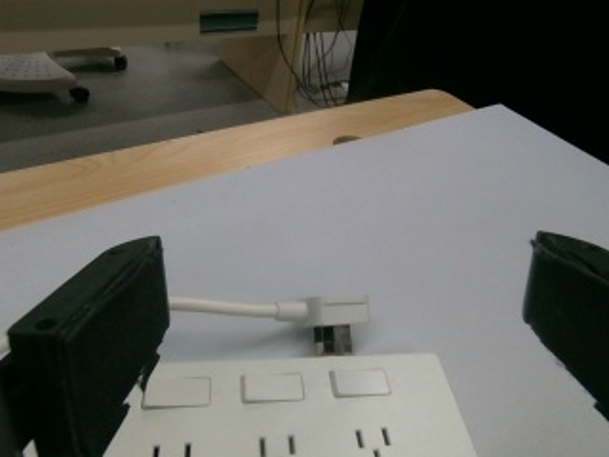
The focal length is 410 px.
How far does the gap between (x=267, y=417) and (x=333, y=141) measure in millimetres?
336

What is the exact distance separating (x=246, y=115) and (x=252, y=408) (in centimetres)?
162.5

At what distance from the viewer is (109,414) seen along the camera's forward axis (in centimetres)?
7.0

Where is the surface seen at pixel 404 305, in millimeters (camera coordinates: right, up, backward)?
(68, -52, -282)

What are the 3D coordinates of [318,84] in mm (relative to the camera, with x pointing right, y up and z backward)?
(61, 611, -1756)

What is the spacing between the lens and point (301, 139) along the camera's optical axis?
0.46 metres

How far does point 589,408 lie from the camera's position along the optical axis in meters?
0.24

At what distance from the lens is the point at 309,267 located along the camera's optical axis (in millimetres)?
293

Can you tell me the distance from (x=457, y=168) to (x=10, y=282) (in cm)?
39.0

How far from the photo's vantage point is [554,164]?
1.522 feet

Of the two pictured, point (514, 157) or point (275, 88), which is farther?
point (275, 88)

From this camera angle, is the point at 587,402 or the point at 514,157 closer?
the point at 587,402

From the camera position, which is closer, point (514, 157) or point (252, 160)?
point (252, 160)

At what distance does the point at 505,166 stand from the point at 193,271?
349 mm

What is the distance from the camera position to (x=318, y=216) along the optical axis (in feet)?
1.10

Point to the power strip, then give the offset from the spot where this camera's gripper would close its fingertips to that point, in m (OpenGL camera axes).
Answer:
(299, 404), offset (-0.011, -0.075, -0.080)

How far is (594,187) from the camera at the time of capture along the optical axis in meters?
0.44

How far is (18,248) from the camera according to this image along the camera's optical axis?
26.5 centimetres

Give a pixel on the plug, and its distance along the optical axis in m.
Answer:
(337, 315), 0.226 m
